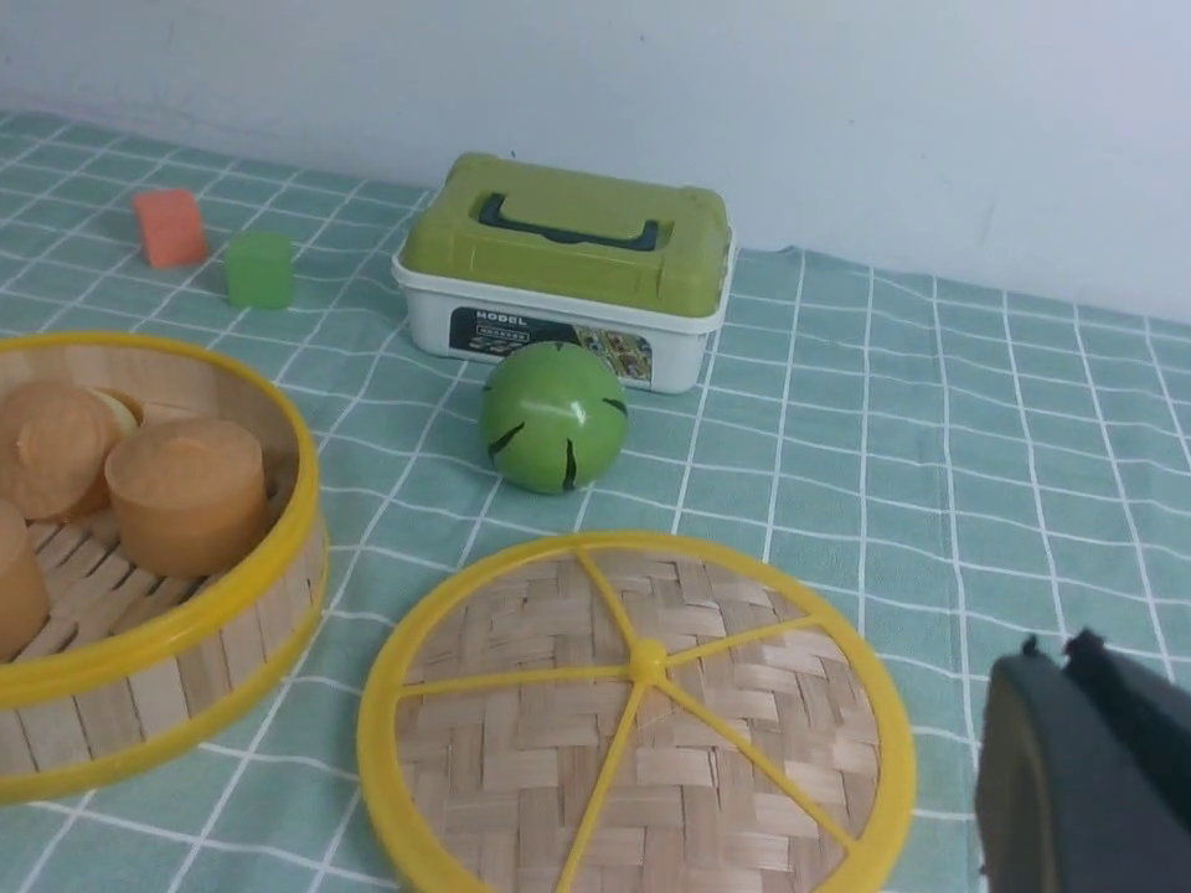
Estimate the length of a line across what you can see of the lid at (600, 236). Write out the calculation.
Actual span ≈ 17.4 cm
Endpoints: (428, 208), (727, 258)
Span in the image = √((727 - 428)² + (258 - 208)²) = 303 px
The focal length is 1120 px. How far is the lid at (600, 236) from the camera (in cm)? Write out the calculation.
Distance from the camera = focal length · actual span / span in the image = 1120 · 17.4 / 303 = 64.3 cm
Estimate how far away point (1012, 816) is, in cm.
9.7
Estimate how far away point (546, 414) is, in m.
0.54
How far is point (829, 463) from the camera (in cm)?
63.0
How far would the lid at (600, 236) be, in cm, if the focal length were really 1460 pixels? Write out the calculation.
Distance from the camera = focal length · actual span / span in the image = 1460 · 17.4 / 303 = 83.8 cm
